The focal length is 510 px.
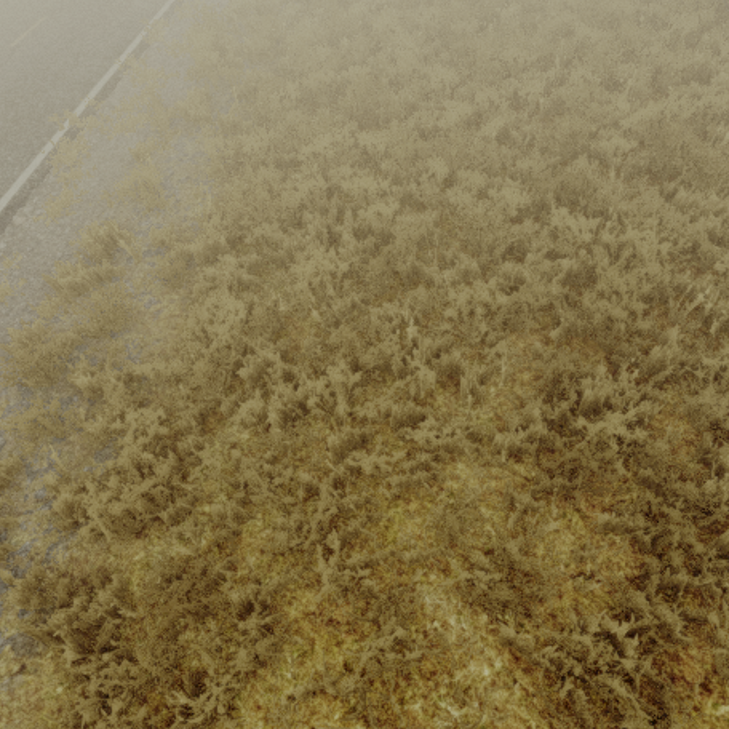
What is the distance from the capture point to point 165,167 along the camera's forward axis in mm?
8483

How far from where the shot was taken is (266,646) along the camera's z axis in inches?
149

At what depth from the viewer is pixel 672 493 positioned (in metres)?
4.10

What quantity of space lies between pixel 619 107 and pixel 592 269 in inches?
122

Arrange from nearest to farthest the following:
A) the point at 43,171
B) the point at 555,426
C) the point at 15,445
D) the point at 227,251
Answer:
the point at 555,426
the point at 15,445
the point at 227,251
the point at 43,171

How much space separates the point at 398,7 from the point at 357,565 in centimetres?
1114

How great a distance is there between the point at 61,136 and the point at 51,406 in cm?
689

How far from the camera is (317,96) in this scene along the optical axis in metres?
9.03

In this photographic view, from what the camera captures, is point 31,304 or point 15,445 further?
point 31,304

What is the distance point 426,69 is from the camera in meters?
8.62

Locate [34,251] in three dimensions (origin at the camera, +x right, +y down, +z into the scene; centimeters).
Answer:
(-498, -169, 758)

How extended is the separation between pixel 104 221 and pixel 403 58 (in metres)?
5.63

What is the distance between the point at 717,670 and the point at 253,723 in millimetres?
3327

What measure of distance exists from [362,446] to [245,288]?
2885 mm

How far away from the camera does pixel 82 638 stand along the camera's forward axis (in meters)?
4.28

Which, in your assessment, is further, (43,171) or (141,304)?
(43,171)

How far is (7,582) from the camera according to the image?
445cm

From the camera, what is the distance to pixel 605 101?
7.60 meters

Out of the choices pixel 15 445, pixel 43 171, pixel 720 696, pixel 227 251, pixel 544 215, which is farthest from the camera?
pixel 43 171

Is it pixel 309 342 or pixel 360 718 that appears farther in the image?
pixel 309 342

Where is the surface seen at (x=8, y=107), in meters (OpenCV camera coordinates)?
(-7.35, -5.29, 10.38)

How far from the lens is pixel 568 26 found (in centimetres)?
900

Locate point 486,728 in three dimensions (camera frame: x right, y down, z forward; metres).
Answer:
(0.85, 2.54, 3.59)
